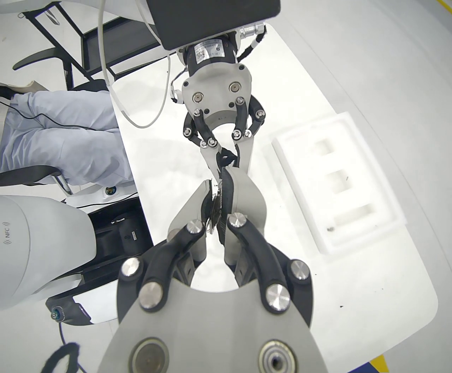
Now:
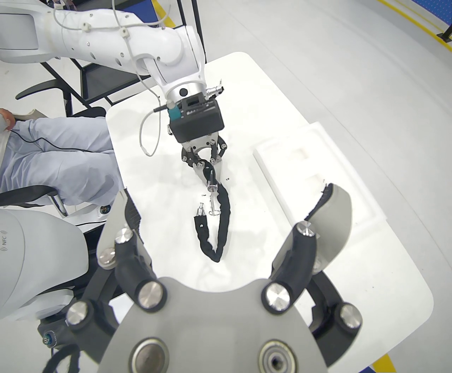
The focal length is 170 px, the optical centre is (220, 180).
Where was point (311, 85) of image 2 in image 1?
[332, 65]
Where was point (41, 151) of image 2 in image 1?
[42, 127]
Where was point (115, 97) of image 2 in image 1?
[119, 69]
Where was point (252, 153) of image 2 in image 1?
[271, 142]
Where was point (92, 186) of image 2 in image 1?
[97, 167]
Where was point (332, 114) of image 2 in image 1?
[351, 99]
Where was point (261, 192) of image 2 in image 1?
[278, 185]
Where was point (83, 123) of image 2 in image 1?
[85, 98]
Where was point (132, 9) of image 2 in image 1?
out of view
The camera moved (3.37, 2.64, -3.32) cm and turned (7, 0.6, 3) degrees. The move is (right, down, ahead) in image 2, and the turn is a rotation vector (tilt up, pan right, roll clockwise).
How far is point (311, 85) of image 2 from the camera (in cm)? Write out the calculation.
In image 1: (332, 65)
Lens distortion: too large to triangulate
Depth ≈ 130.6 cm
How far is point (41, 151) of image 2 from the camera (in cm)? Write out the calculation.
In image 1: (42, 127)
Lens distortion: too large to triangulate
Depth ≈ 63.8 cm
